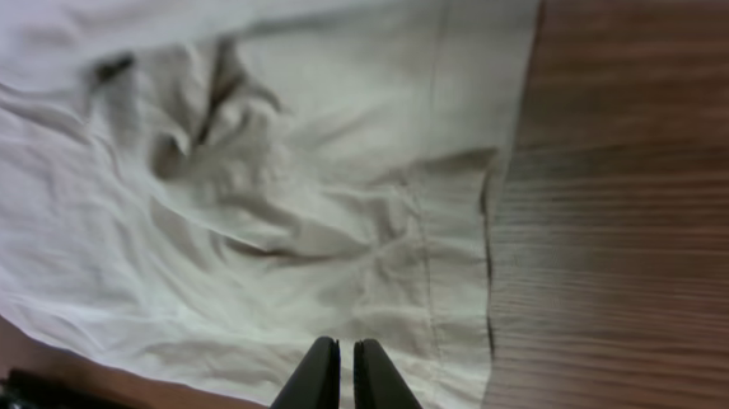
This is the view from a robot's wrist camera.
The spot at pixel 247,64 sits 18.3 cm from the camera.
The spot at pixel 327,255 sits 22.3 cm from the camera.
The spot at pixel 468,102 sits 16.2 cm from the camera.
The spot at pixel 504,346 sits 21.5 cm from the camera.
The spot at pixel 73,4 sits 19.6 cm from the camera.
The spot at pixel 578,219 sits 17.1 cm from the camera.
